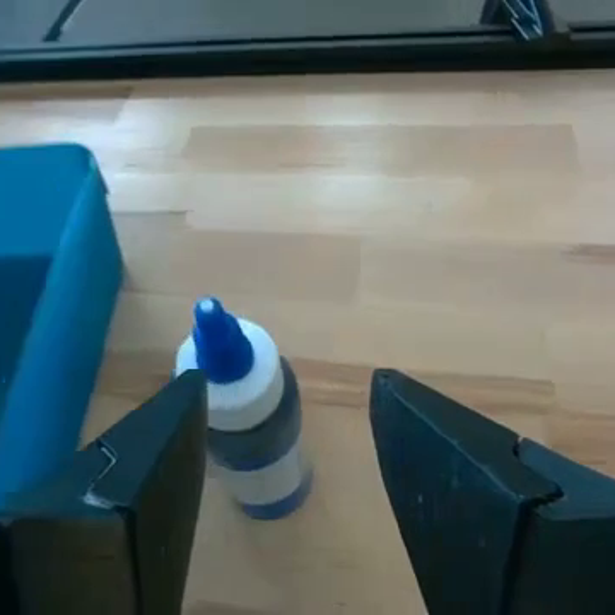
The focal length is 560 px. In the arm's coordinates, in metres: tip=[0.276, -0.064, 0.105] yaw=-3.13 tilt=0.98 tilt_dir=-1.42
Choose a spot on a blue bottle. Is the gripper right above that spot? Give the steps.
Blue bottle: pixel (229, 349)
Going straight down, the gripper lands at: (342, 538)
Gap right in the picture ≈ -0.019 m
Gap up in the picture ≈ 0.024 m
Picture right, in the arm's axes = (cos(yaw), sin(yaw)) = (cos(-3.13), sin(-3.13)) = (-1.000, -0.012)
Picture up, in the arm's axes = (-sin(yaw), cos(yaw)) = (0.012, -1.000)
Move = gap right · picture right + gap up · picture up = -0.019 · (-1.000, -0.012) + 0.024 · (0.012, -1.000) = (0.019, -0.024) m
Target = tip + move = (0.276, -0.064) + (0.019, -0.024) = (0.295, -0.088) m
Distance to move = √(0.019² + (-0.024)²) = 0.031 m
Lined up (within 0.02 m)? 0.031 ≥ 0.02, so no
